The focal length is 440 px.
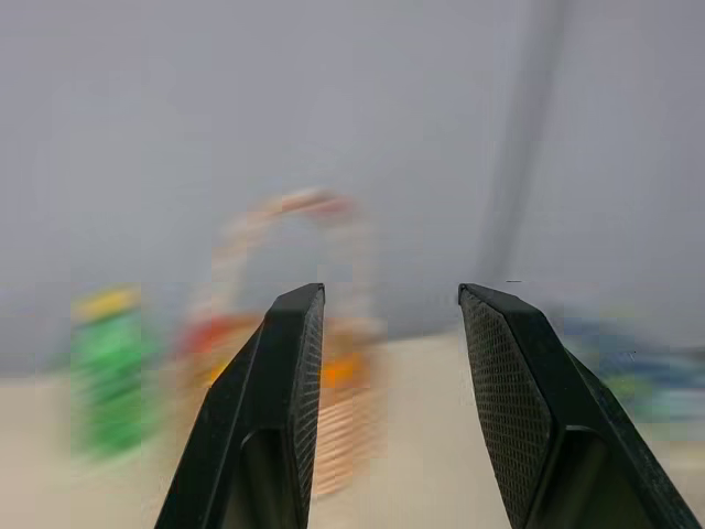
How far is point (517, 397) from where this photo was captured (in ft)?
0.227

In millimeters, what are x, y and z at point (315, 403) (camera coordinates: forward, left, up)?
(84, 7, -27)

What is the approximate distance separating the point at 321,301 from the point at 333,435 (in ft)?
1.018

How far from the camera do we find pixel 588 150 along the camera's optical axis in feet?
2.578

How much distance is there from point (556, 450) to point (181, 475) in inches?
2.02

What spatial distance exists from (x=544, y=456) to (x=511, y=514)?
19 millimetres

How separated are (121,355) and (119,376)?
20 mm

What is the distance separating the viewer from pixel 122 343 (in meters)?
0.390

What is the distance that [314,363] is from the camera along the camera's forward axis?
83 millimetres

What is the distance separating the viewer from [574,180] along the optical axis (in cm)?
79.8

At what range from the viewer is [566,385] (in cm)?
6.3

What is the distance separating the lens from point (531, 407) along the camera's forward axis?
0.210ft

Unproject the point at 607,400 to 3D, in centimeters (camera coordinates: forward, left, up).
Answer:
(6.2, -3.7, -2.0)

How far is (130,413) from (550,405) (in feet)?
1.424

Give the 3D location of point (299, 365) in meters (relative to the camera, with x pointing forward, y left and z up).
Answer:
(0.067, 0.008, -0.016)

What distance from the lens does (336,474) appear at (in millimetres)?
383

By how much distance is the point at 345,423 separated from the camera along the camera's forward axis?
1.239 ft
